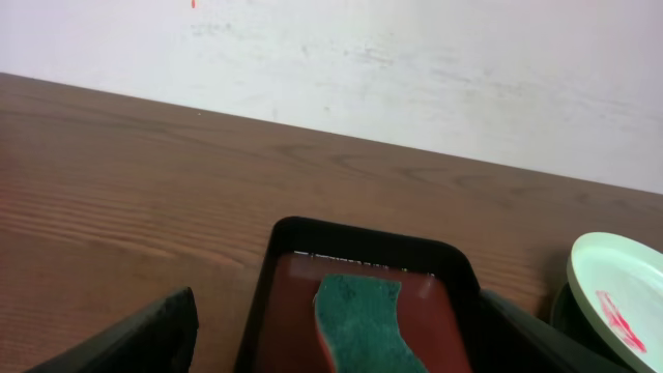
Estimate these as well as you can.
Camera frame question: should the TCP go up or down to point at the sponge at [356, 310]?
down

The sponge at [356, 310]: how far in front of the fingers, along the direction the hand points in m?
0.12 m

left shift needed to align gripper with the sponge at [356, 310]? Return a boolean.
false

